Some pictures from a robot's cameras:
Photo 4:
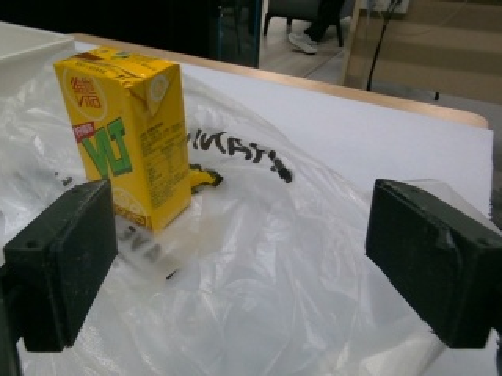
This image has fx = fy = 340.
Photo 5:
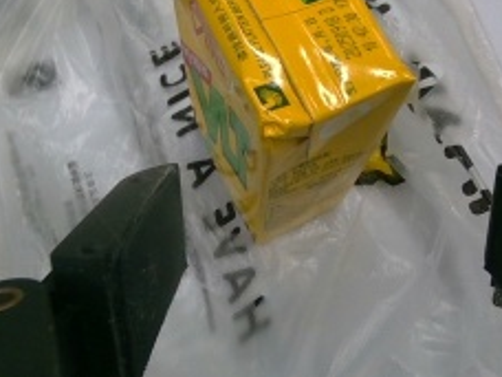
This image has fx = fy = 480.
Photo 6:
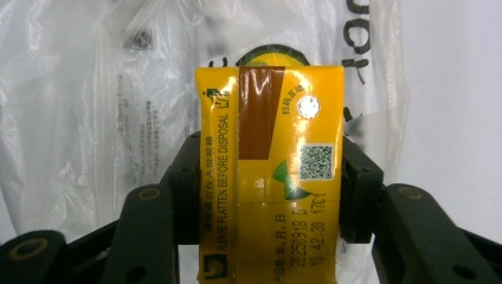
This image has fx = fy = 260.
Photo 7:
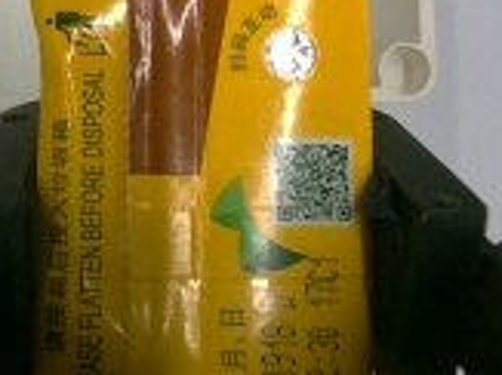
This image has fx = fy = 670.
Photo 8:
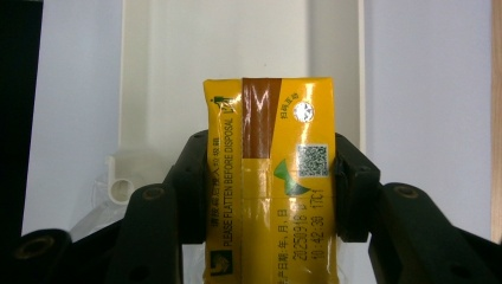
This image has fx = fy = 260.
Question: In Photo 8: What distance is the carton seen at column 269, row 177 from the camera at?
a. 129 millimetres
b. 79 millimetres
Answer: b.

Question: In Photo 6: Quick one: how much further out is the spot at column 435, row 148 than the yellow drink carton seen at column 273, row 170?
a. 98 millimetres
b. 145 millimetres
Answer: b.

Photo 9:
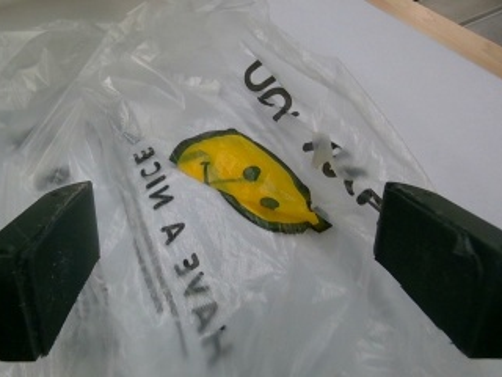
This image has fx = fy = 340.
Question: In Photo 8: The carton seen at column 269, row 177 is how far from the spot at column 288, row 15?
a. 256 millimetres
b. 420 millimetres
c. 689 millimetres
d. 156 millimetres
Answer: a.

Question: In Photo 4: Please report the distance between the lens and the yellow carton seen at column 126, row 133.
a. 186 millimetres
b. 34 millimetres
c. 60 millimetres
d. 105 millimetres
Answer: a.

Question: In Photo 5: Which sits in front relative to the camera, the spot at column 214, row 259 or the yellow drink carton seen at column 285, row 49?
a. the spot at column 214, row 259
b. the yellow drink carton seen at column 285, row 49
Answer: b.

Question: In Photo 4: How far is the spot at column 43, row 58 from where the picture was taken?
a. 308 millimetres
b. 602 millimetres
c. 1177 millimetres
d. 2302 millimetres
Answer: a.

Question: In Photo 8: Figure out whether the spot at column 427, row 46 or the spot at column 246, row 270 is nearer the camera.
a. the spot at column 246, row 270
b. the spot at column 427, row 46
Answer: a.

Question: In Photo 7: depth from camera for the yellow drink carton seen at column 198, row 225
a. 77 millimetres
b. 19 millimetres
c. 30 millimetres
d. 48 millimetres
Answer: a.

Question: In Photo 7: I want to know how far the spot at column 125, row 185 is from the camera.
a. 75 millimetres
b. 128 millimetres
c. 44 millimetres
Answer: a.

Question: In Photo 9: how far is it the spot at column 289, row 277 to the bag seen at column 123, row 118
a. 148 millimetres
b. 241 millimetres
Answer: a.

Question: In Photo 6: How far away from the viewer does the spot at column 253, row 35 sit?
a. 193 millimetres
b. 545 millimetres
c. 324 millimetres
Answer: a.

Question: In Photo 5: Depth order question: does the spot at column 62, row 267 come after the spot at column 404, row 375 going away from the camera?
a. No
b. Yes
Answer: a.

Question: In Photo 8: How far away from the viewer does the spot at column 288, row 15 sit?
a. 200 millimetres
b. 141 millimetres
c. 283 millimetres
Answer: c.

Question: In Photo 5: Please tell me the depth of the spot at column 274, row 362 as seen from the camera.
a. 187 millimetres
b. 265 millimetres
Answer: a.

